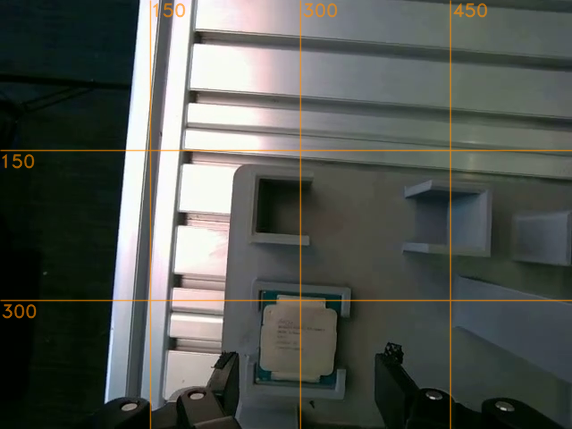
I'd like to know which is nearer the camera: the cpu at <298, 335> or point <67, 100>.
the cpu at <298, 335>
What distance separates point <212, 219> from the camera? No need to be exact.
about 9in
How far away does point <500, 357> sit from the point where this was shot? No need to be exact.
about 9in
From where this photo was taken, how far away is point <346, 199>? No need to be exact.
about 9in
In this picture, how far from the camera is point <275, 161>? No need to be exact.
about 9in
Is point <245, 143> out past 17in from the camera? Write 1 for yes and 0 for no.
0
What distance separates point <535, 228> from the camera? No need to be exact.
about 8in
